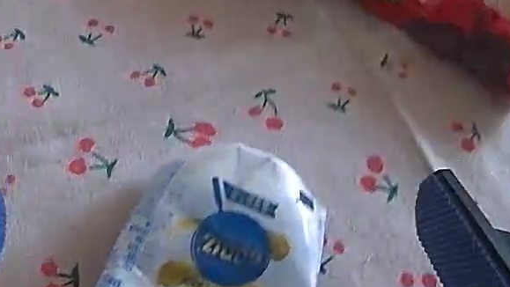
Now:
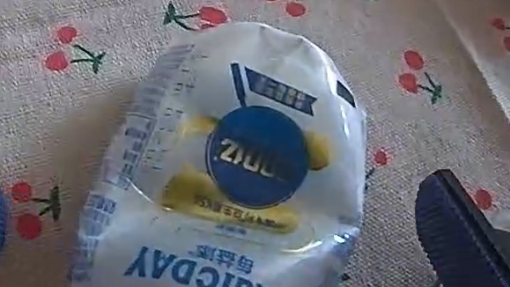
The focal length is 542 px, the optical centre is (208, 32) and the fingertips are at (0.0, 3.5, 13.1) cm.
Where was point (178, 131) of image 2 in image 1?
[169, 228]
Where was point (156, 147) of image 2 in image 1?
[152, 240]
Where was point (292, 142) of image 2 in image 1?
[257, 239]
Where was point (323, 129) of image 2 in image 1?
[283, 229]
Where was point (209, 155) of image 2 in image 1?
[193, 247]
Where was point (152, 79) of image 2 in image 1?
[152, 188]
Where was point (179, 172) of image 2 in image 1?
[170, 259]
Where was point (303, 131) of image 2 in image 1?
[266, 231]
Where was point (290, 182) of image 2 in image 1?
[255, 269]
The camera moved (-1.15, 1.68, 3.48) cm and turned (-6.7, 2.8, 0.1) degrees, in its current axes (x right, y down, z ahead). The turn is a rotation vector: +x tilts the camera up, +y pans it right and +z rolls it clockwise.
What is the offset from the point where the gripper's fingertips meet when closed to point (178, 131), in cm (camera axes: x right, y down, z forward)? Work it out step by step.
Same point in image 1: (169, 228)
Lens distortion: small
Without the rotation = (169, 228) rotated by (6.7, -2.8, -0.1) degrees = (144, 160)
Parallax in x = 144 - 178 = -34 px
Pixels from centre = 144 - 208 = -64 px
Depth = (focal length × move right - pixels from centre × move ahead) / parallax = (542 × (-1.15) - (-64) × 3.48) / (-34) = (-623.3 - (-222.72)) / (-34) = -400.58 / (-34) = 11.8 cm
Right of the camera = (x - centre x) × depth / focal length = (178 - 208) × 11.8 / 542 = -0.7 cm
Down from the camera = (y - centre y) × depth / focal length = (131 - 32) × 11.8 / 542 = 2.2 cm
From the fingertips = (right, down, depth) - fingertips = (-0.7, 2.2, 11.8) - (0.0, 3.5, 13.1) = (-0.7, -1.3, -1.3) cm
Between the fingers? maybe
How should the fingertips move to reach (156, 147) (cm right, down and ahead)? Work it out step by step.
Same point in image 1: (152, 240)
Lens distortion: noticeable, but triangulation still works here
Without the rotation = (152, 240) rotated by (6.7, -2.8, -0.1) degrees = (128, 171)
Parallax in x = 128 - 156 = -28 px
Pixels from centre = 128 - 208 = -80 px
Depth = (focal length × move right - pixels from centre × move ahead) / parallax = (542 × (-1.15) - (-80) × 3.48) / (-28) = (-623.3 - (-278.4)) / (-28) = -344.9 / (-28) = 12.3 cm
Right of the camera = (x - centre x) × depth / focal length = (156 - 208) × 12.3 / 542 = -1.2 cm
Down from the camera = (y - centre y) × depth / focal length = (147 - 32) × 12.3 / 542 = 2.6 cm
From the fingertips = (right, down, depth) - fingertips = (-1.2, 2.6, 12.3) - (0.0, 3.5, 13.1) = (-1.2, -0.9, -0.8) cm
Between the fingers? yes
